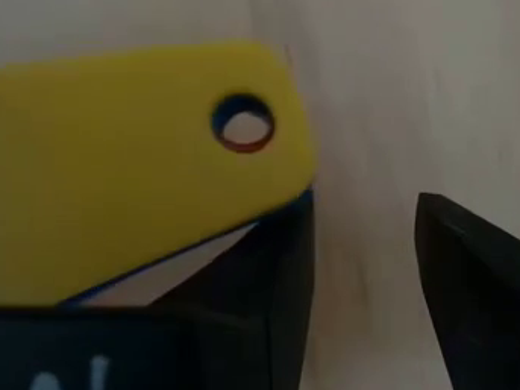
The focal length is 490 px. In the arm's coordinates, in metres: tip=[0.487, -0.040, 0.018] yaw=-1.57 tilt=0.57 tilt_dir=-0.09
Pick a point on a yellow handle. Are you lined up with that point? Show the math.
Yellow handle: pixel (64, 184)
Going straight down, the gripper lands at: (359, 217)
Offset right in the image ≈ -0.044 m
Offset up in the image ≈ 0.000 m
Image right, in the arm's axes = (cos(yaw), sin(yaw)) = (cos(-1.57), sin(-1.57)) = (0.001, -1.000)
Image up, in the arm's axes = (-sin(yaw), cos(yaw)) = (1.000, 0.001)
Move = offset right · image right + offset up · image up = -0.044 · (0.001, -1.000) + 0.000 · (1.000, 0.001) = (0.000, 0.044) m
New position = tip + move = (0.487, -0.040) + (0.000, 0.044) = (0.487, 0.004) m
Distance to move = √(0.000² + 0.044²) = 0.044 m
Lined up (within 0.02 m)? 0.044 ≥ 0.02, so no
